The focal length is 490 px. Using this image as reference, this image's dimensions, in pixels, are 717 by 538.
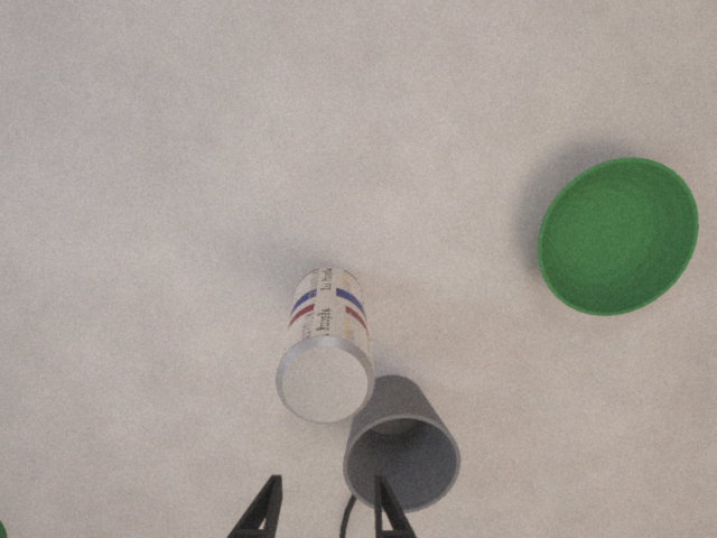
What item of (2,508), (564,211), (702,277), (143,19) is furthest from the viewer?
(2,508)

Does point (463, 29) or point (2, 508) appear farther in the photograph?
point (2, 508)

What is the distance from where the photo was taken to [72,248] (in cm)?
36.5

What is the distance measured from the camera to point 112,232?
0.363 meters

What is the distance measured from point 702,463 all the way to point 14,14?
2.149 ft

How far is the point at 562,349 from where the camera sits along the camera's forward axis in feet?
1.333

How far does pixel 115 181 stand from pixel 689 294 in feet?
1.494

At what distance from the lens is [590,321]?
1.312 feet

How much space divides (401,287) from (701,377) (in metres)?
0.276

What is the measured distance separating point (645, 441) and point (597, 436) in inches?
1.79

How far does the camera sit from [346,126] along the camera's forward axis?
0.347 metres

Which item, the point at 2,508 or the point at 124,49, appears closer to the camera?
the point at 124,49

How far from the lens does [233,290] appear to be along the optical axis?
38.0cm

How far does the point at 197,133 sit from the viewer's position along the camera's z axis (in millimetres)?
345

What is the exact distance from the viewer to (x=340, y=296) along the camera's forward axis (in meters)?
0.314

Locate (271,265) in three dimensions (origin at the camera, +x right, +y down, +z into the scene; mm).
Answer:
(-67, -3, 375)

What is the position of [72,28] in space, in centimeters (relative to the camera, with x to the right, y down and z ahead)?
(-19.0, -15.9, 32.2)
